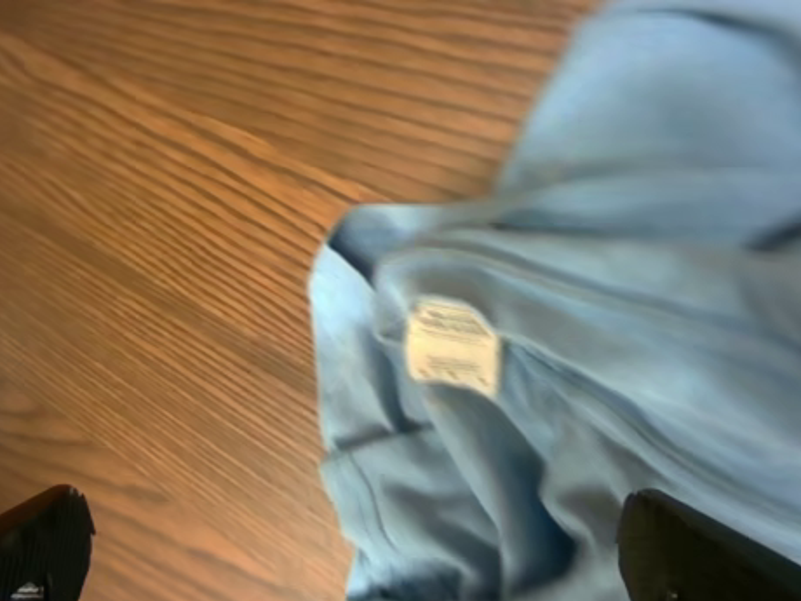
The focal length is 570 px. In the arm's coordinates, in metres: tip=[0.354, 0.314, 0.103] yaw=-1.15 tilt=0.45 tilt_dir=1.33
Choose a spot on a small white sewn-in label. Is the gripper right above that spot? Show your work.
Small white sewn-in label: pixel (453, 345)
Where the gripper would land: (452, 386)
Offset right in the image ~ 0.001 m
Offset up in the image ~ 0.014 m
Image right, in the arm's axes = (cos(yaw), sin(yaw)) = (cos(-1.15), sin(-1.15)) = (0.408, -0.913)
Image up, in the arm's axes = (-sin(yaw), cos(yaw)) = (0.913, 0.408)
Move = offset right * image right + offset up * image up = 0.001 * (0.408, -0.913) + 0.014 * (0.913, 0.408) = (0.013, 0.005) m
New position = tip + move = (0.354, 0.314) + (0.013, 0.005) = (0.367, 0.319) m
Distance to move = sqrt(0.013**2 + 0.005**2) = 0.014 m
Lined up (within 0.02 m)? 0.014 < 0.02, so yes
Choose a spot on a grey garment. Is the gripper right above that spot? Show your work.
Grey garment: pixel (678, 260)
Where the gripper would land: (452, 386)
Offset right in the image ~ 0.056 m
Offset up in the image ~ 0.040 m
Image right, in the arm's axes = (cos(yaw), sin(yaw)) = (cos(-1.15), sin(-1.15)) = (0.408, -0.913)
Image up, in the arm's axes = (-sin(yaw), cos(yaw)) = (0.913, 0.408)
Move = offset right * image right + offset up * image up = 0.056 * (0.408, -0.913) + 0.040 * (0.913, 0.408) = (0.059, -0.035) m
New position = tip + move = (0.354, 0.314) + (0.059, -0.035) = (0.413, 0.279) m
Distance to move = sqrt(0.059**2 + (-0.035)**2) = 0.069 m
Lined up (within 0.02 m)? 0.069 >= 0.02, so no
